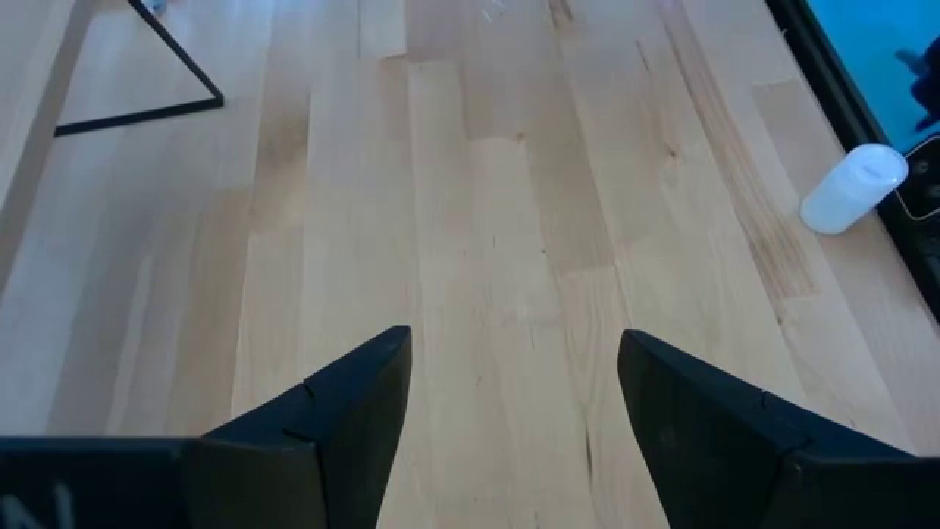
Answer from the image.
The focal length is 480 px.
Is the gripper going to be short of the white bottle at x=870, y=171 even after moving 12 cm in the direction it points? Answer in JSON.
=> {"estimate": true}
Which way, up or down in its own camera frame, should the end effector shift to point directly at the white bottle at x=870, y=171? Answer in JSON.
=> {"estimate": "up"}
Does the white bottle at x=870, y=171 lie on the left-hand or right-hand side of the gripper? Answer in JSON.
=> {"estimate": "right"}
